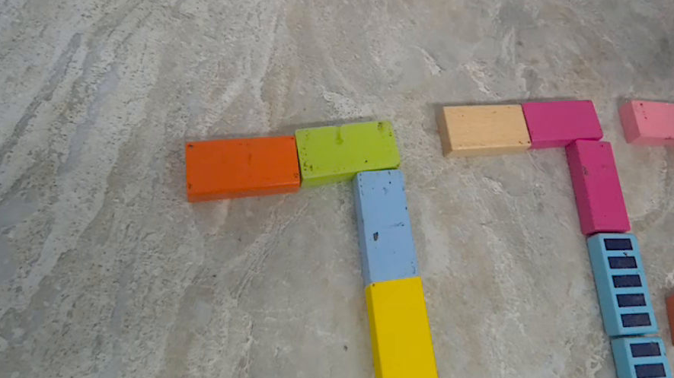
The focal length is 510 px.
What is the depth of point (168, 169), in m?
0.291
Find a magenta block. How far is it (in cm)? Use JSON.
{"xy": [591, 154], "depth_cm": 35.5}
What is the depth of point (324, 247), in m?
0.295
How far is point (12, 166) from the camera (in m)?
0.271
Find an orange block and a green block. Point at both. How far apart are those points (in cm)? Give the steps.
Orange block: pixel (246, 167), depth: about 28.7 cm
Green block: pixel (342, 151), depth: about 30.6 cm
Difference across the image: about 5.2 cm
Depth difference = 30.6 - 28.7 = 1.9 cm
Distance = sqrt(difference across the image^2 + depth difference^2) = sqrt(5.2^2 + 1.9^2) = 5.5 cm
